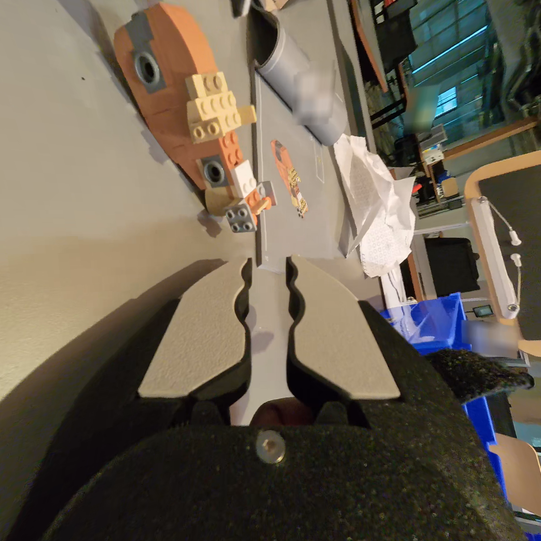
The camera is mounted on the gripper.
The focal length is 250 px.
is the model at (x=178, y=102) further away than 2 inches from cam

Yep

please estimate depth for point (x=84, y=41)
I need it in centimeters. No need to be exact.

12 centimeters

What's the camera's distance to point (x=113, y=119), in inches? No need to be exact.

5 inches

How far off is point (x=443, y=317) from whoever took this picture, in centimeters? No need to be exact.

23 centimeters

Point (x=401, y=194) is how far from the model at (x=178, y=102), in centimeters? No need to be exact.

36 centimeters

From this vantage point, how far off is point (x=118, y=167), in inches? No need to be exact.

5 inches

